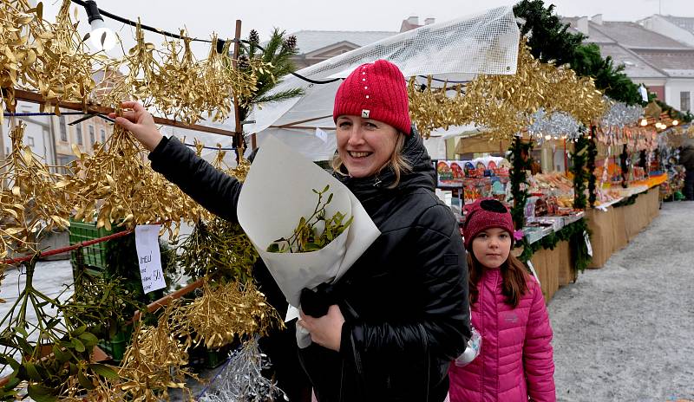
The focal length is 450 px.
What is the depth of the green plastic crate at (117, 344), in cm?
295.9
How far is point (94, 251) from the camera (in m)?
2.855
